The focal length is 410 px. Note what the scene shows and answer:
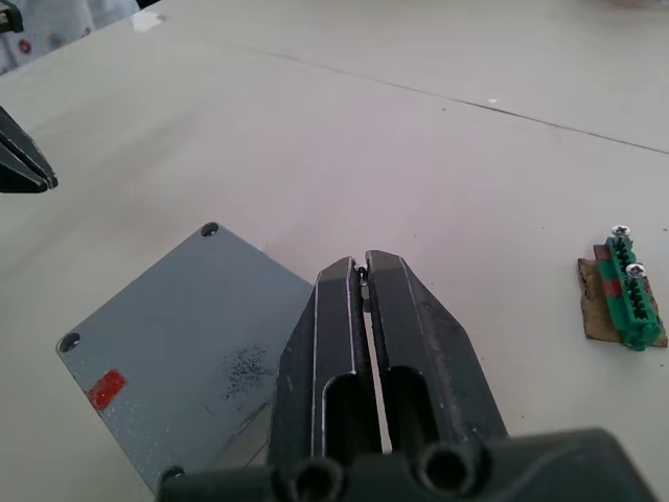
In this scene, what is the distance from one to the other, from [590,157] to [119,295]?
24.2 centimetres

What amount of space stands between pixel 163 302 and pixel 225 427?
0.161 ft

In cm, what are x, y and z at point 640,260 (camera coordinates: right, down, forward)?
(13.4, 0.5, 17.8)

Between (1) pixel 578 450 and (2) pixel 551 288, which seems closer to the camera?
(1) pixel 578 450

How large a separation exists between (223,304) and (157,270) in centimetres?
3.3

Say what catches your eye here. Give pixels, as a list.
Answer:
- small screw (362, 275)

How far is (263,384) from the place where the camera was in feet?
0.360

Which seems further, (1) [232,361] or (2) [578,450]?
(1) [232,361]

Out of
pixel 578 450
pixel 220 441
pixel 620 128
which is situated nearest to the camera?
pixel 578 450

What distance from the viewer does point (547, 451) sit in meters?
0.048

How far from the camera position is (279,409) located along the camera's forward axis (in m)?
0.066

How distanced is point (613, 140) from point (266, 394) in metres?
0.243

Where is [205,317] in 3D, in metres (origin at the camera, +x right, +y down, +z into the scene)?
(-0.040, 0.021, 0.126)

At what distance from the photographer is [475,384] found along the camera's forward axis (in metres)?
0.063

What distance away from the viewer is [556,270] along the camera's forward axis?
179mm

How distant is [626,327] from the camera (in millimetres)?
152

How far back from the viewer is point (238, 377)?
0.366ft

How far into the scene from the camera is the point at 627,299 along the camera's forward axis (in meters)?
0.154
